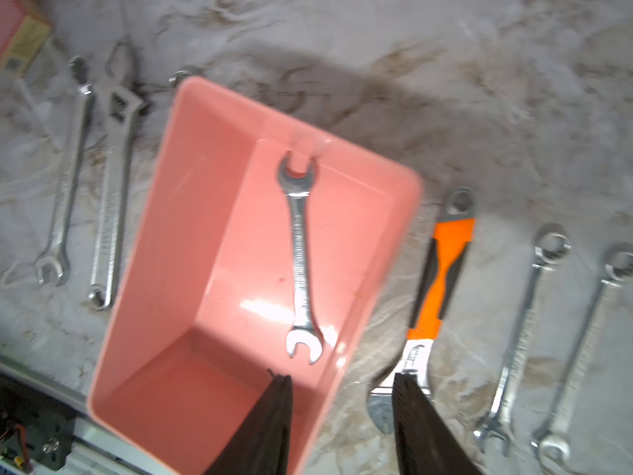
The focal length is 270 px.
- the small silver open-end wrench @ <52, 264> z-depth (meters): 0.293
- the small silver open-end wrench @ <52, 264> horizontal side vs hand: left
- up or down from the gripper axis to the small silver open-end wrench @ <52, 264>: down
